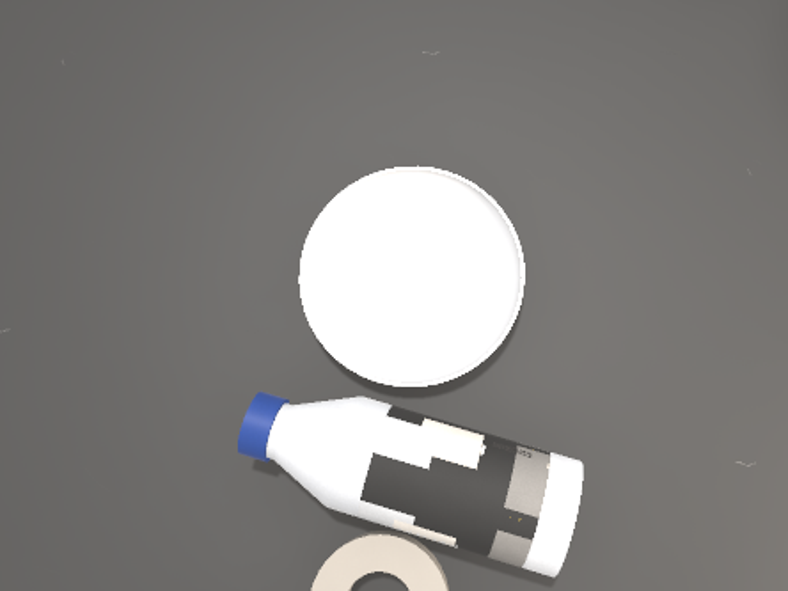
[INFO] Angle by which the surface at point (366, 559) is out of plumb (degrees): 90
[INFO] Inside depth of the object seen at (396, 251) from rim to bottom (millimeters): 14
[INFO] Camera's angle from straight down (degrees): 11
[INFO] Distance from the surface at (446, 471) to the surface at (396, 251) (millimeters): 122
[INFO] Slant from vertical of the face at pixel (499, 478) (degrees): 70
